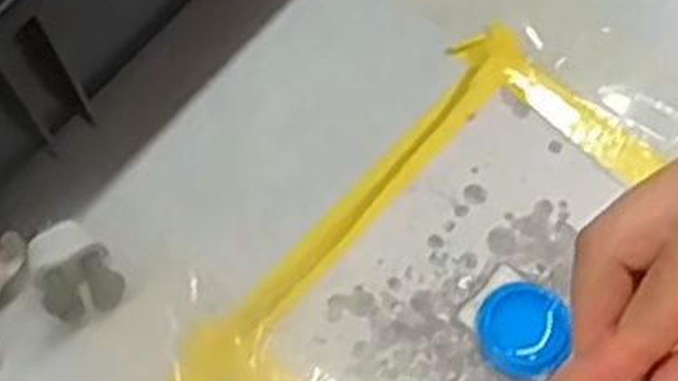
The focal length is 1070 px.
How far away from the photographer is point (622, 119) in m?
0.363

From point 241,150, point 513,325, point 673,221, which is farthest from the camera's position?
point 241,150

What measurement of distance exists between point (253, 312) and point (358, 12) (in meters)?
0.112

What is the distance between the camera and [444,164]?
13.98 inches

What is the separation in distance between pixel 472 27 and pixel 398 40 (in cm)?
2.7

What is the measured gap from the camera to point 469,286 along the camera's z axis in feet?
1.112

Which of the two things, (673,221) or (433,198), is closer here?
(673,221)

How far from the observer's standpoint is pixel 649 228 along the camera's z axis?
0.268 meters

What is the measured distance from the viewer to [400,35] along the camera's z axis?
1.231 ft

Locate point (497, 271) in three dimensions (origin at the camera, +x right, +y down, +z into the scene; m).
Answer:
(0.051, 0.026, 0.341)

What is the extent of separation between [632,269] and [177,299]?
0.483 feet

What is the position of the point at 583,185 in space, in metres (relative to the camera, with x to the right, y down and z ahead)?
(0.081, -0.002, 0.352)

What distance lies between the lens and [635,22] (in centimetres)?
37.6

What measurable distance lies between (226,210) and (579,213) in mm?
116

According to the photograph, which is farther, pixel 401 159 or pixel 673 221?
pixel 401 159

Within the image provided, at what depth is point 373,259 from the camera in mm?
343

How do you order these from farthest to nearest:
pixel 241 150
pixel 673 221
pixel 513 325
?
1. pixel 241 150
2. pixel 513 325
3. pixel 673 221

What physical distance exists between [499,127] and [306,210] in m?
0.071

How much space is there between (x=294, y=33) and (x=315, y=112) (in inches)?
1.16

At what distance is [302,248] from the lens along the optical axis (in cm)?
34.9

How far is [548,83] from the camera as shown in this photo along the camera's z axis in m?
0.368

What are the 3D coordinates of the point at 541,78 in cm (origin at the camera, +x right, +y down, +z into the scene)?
(7.1, -3.9, 36.9)
